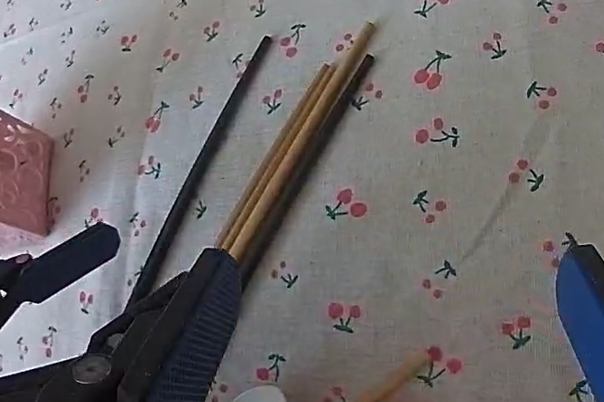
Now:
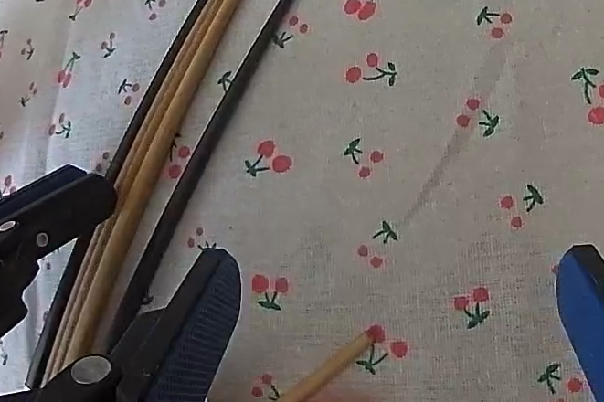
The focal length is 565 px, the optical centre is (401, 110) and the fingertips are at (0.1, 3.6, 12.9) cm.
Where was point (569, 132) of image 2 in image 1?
[601, 188]
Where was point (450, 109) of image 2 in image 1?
[503, 168]
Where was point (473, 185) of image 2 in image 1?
[520, 232]
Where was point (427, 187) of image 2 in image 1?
[482, 232]
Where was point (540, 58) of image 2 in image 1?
[579, 126]
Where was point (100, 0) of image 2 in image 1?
[187, 56]
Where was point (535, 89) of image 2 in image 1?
[573, 153]
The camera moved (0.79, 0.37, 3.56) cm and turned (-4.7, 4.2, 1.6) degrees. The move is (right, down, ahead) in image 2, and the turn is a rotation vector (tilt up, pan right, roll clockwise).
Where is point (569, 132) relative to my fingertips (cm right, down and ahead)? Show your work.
Same point in image 1: (601, 188)
Lens distortion: too large to triangulate
Depth by eye ≈ 16.3 cm
Right of the camera ≈ 5.0 cm
Down from the camera ≈ 0.6 cm
Offset = (right, down, depth) − fingertips = (5.0, 0.6, 16.3) − (0.1, 3.6, 12.9) = (4.9, -3.0, 3.4) cm
Between the fingers? no
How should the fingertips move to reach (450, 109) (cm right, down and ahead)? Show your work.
Same point in image 1: (503, 168)
Lens distortion: too large to triangulate
Depth by eye ≈ 17.7 cm
Right of the camera = (x − centre x) × depth / focal length = (450 − 401) × 17.7 / 565 = 1.5 cm
Down from the camera = (y − centre y) × depth / focal length = (109 − 110) × 17.7 / 565 = 0.0 cm
Offset = (right, down, depth) − fingertips = (1.5, 0.0, 17.7) − (0.1, 3.6, 12.9) = (1.4, -3.6, 4.8) cm
Between the fingers? no
